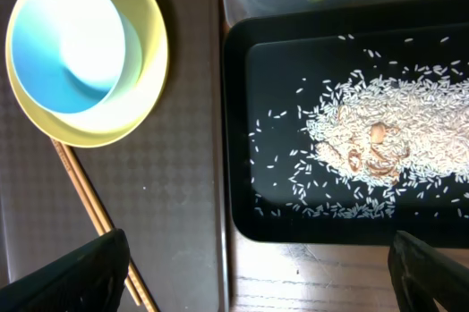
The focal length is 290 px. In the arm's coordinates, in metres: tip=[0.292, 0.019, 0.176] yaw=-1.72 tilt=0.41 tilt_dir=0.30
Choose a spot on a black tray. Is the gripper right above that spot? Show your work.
Black tray: at (285, 48)
Where the gripper would land: (292, 174)
Error right in the image: about -0.008 m
Error up in the image: about 0.117 m
Image right, in the arm's axes = (cos(yaw), sin(yaw)) = (cos(-1.72), sin(-1.72)) = (-0.149, -0.989)
Image up, in the arm's axes = (-sin(yaw), cos(yaw)) = (0.989, -0.149)
Move = error right * image right + error up * image up = -0.008 * (-0.149, -0.989) + 0.117 * (0.989, -0.149) = (0.117, -0.010) m
Goal = tip + move = (0.292, 0.019) + (0.117, -0.010) = (0.409, 0.009) m
Distance to move = sqrt(0.117^2 + (-0.010)^2) = 0.117 m
Lined up (within 0.02 m)? 0.117 >= 0.02, so no
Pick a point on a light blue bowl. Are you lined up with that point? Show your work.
Light blue bowl: at (67, 36)
Where the gripper would land: (292, 174)
Error right in the image: about -0.239 m
Error up in the image: about 0.143 m
Image right, in the arm's axes = (cos(yaw), sin(yaw)) = (cos(-1.72), sin(-1.72)) = (-0.149, -0.989)
Image up, in the arm's axes = (-sin(yaw), cos(yaw)) = (0.989, -0.149)
Move = error right * image right + error up * image up = -0.239 * (-0.149, -0.989) + 0.143 * (0.989, -0.149) = (0.177, 0.215) m
Goal = tip + move = (0.292, 0.019) + (0.177, 0.215) = (0.469, 0.234) m
Distance to move = sqrt(0.177^2 + 0.215^2) = 0.278 m
Lined up (within 0.02 m)? 0.278 >= 0.02, so no
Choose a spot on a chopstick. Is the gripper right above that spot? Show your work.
Chopstick: at (95, 210)
Where the gripper would land: (292, 174)
Error right in the image: about -0.217 m
Error up in the image: about -0.048 m
Image right, in the arm's axes = (cos(yaw), sin(yaw)) = (cos(-1.72), sin(-1.72)) = (-0.149, -0.989)
Image up, in the arm's axes = (-sin(yaw), cos(yaw)) = (0.989, -0.149)
Move = error right * image right + error up * image up = -0.217 * (-0.149, -0.989) + (-0.048) * (0.989, -0.149) = (-0.015, 0.222) m
Goal = tip + move = (0.292, 0.019) + (-0.015, 0.222) = (0.277, 0.241) m
Distance to move = sqrt((-0.015)^2 + 0.222^2) = 0.223 m
Lined up (within 0.02 m)? 0.223 >= 0.02, so no
